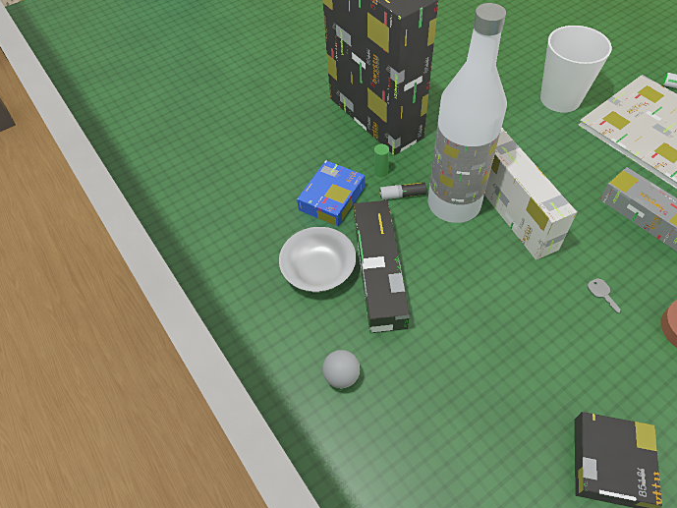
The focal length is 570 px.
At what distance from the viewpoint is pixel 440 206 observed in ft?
2.54

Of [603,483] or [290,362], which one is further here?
[290,362]

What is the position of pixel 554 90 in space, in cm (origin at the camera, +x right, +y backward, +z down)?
(33.6, -86.9, -25.3)

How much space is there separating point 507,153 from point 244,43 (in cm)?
55.0

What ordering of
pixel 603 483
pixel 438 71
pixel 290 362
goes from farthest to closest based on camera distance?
pixel 438 71, pixel 290 362, pixel 603 483

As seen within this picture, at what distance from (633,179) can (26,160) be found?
7.042ft

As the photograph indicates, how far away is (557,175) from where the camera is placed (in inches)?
32.55

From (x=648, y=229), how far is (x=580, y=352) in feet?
0.72

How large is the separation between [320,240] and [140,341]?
1.17 meters

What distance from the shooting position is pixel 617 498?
56.3 cm

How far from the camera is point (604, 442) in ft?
1.93

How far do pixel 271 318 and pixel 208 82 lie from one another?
1.566 feet

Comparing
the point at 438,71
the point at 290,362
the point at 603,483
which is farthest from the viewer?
the point at 438,71

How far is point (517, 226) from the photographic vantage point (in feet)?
2.49

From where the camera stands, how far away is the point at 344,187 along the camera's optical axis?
0.80 meters

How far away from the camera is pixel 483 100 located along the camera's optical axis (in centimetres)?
61.8

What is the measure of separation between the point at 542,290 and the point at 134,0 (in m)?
0.95

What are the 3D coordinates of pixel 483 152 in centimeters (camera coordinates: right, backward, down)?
(17.5, -67.5, -12.1)

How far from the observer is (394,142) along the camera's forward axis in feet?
2.76

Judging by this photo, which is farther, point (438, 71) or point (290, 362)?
point (438, 71)

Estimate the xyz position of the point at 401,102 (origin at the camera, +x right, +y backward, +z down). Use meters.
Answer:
(0.087, -0.780, -0.209)

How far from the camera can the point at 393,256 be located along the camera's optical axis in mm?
714
